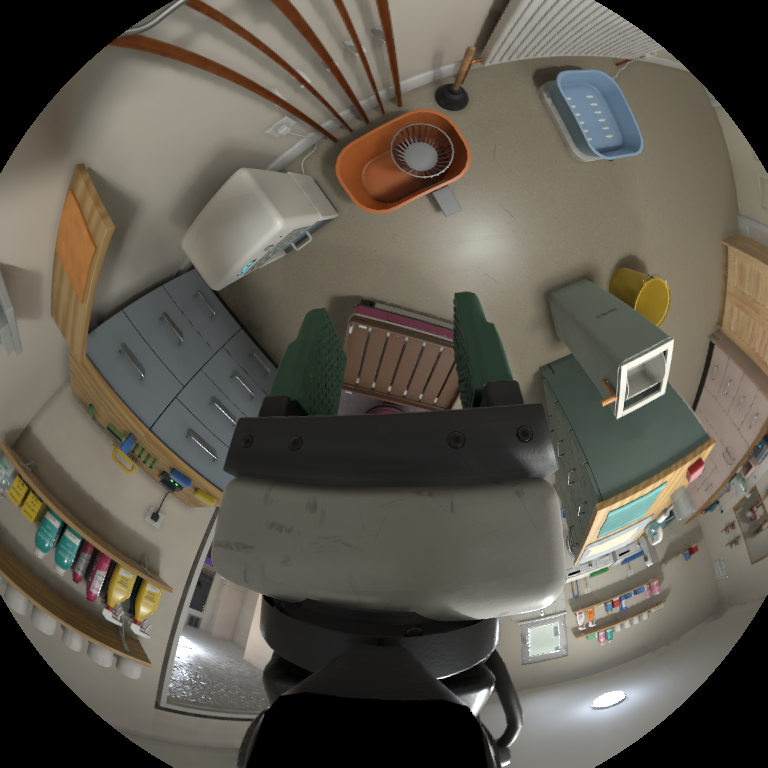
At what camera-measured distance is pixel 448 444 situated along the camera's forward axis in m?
0.062

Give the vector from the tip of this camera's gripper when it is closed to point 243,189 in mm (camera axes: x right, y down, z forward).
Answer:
(-344, -442, 322)

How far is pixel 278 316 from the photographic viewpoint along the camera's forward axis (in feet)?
4.139

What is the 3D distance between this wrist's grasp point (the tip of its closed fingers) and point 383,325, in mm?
843

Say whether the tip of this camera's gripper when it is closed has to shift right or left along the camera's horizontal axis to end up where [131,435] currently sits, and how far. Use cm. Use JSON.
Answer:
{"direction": "left", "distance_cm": 88.3}

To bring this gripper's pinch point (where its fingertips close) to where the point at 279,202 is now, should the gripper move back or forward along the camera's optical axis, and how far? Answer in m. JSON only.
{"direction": "forward", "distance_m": 0.393}

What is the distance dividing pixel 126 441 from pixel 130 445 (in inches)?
0.92

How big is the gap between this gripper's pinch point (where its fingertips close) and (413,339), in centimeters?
87.4

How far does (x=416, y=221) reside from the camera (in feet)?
3.055

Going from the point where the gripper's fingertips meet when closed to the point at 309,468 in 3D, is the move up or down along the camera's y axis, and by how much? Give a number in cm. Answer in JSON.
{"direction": "down", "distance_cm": 4.9}

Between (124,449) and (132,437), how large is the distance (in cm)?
5.6

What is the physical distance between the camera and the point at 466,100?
1.766ft

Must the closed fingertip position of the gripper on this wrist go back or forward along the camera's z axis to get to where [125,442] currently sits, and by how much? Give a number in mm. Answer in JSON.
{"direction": "forward", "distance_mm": 448}

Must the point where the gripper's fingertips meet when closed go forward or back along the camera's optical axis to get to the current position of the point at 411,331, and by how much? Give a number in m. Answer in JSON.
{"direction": "forward", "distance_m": 0.834}

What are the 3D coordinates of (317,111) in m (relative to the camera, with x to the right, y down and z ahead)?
(-0.218, -0.895, 0.512)

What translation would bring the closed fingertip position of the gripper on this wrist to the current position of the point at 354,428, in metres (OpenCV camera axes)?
(-0.013, 0.039, -0.059)

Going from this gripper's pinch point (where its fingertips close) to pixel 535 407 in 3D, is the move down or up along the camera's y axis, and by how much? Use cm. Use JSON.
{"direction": "down", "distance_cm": 3.4}

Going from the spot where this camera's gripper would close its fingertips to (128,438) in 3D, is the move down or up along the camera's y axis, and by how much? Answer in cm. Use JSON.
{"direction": "down", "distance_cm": 21.5}

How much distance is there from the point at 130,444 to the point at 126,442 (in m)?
0.020

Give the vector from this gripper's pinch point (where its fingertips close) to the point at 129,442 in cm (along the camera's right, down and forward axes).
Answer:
(-88.7, 23.0, 46.6)
